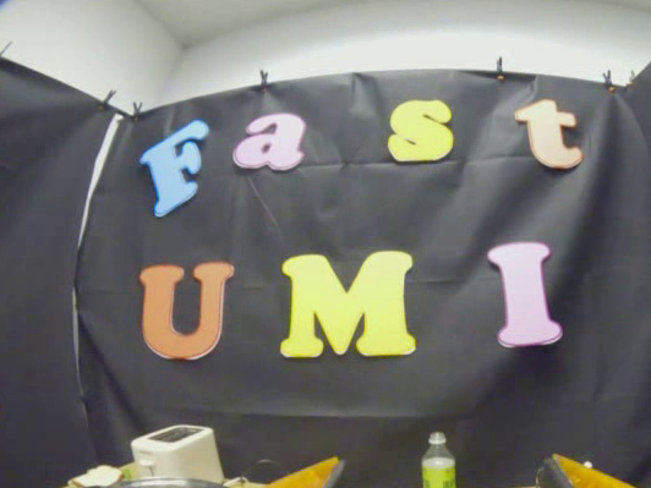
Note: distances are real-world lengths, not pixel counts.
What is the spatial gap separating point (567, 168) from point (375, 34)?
1136 mm

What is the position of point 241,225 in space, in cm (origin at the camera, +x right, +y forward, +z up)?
(-24.6, 113.4, 6.6)

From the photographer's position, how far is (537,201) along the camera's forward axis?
932 millimetres

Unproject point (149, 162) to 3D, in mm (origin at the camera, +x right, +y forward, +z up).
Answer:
(-619, 1235, 337)

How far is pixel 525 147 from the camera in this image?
3.267 ft

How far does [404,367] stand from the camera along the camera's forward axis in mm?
902

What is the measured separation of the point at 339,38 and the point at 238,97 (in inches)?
23.61

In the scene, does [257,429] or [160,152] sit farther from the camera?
[160,152]

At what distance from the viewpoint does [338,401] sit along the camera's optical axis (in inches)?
36.03

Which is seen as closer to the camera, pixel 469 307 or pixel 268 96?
pixel 469 307

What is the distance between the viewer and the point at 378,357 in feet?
3.048

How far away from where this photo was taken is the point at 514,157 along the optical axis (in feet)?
3.243

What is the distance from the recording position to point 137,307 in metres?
1.079

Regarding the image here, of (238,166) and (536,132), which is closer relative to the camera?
(536,132)

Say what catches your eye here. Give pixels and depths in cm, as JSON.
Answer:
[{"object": "green bottle", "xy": [437, 478], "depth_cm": 54.9}]

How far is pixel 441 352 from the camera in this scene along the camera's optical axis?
886mm

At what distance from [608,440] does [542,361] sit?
0.308 m

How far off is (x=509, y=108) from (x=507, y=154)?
0.221m
